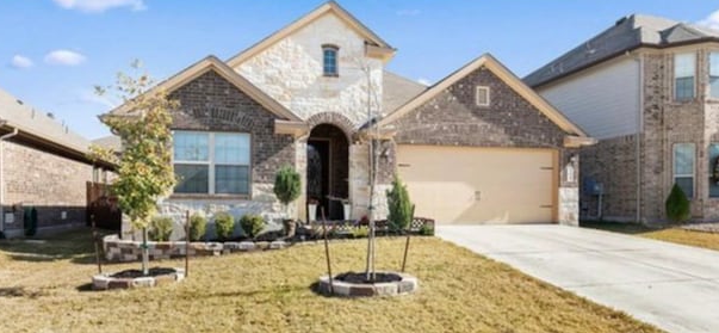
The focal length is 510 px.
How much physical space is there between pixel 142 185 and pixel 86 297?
1.93 metres

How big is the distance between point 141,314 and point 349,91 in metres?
10.2

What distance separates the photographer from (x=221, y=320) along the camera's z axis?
638 centimetres

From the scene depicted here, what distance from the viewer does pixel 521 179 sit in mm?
16266

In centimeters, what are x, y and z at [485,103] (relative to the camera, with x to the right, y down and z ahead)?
(392, -196, 1578)

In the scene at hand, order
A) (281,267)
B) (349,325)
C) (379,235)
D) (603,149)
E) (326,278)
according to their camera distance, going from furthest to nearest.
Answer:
(603,149), (379,235), (281,267), (326,278), (349,325)

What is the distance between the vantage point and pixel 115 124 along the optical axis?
8.64 m

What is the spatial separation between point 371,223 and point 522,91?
33.0 feet

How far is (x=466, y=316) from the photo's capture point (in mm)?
6408

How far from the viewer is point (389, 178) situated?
14879mm

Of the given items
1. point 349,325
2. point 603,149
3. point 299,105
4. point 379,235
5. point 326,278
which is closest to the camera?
point 349,325

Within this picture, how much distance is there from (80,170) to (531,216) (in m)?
18.2

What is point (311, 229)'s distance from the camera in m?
12.4

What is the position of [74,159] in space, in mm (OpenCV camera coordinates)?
(-11495, -290, 20804)

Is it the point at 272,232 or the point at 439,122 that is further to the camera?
the point at 439,122

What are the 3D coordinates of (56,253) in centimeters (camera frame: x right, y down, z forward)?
(-726, 209, 1237)

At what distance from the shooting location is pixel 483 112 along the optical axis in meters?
15.8

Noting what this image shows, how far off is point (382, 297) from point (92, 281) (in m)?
4.92

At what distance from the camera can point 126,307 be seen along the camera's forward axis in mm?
7048

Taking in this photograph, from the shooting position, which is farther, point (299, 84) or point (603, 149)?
point (603, 149)

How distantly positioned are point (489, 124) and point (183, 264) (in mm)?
9854

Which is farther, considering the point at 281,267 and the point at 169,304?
the point at 281,267

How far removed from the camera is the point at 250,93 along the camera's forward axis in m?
13.1
